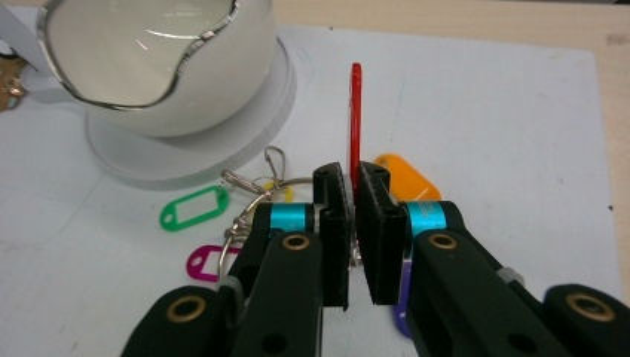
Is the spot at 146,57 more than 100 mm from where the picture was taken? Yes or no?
yes

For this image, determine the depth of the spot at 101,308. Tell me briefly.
Roughly 189 mm from the viewpoint.

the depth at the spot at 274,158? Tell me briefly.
That's 223 mm.

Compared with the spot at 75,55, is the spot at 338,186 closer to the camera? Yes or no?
yes

